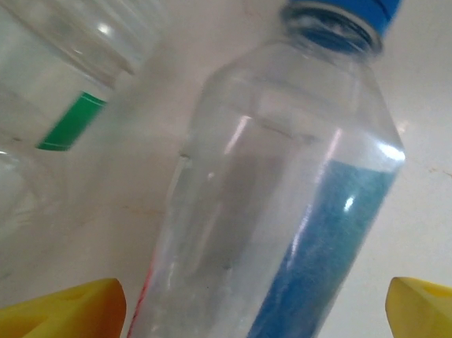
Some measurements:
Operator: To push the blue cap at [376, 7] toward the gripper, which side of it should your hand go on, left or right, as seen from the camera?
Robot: right
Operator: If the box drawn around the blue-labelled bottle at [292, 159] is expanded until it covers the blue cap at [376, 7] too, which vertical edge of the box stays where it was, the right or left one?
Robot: left
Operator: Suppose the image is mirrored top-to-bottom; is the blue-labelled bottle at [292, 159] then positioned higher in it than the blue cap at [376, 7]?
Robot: yes
